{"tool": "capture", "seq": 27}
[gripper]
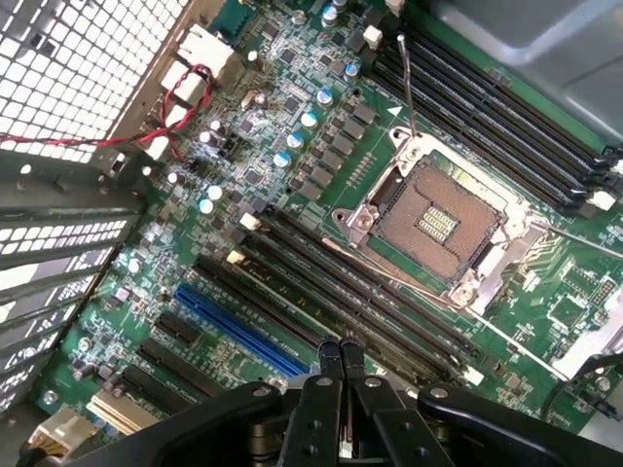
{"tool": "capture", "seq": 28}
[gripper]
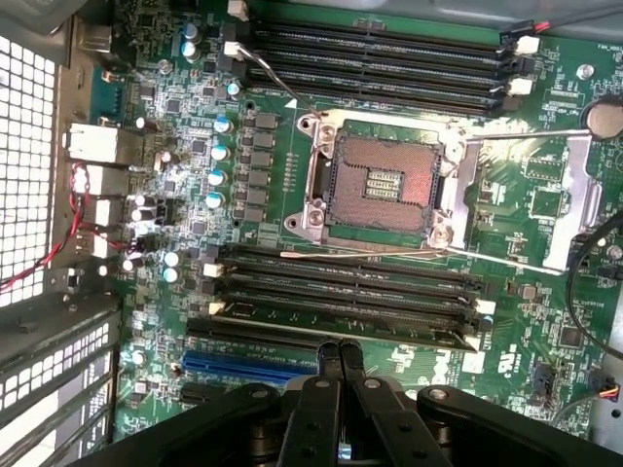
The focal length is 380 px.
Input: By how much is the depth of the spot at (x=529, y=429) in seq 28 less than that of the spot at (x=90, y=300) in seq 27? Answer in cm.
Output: 14.6 cm
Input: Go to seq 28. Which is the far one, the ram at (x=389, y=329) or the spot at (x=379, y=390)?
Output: the ram at (x=389, y=329)
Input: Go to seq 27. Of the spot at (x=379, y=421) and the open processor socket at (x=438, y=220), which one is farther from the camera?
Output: the open processor socket at (x=438, y=220)
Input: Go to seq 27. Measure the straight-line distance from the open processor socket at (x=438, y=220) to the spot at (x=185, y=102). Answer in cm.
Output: about 15.0 cm
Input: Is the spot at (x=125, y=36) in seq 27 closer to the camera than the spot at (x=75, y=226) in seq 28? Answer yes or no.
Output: yes
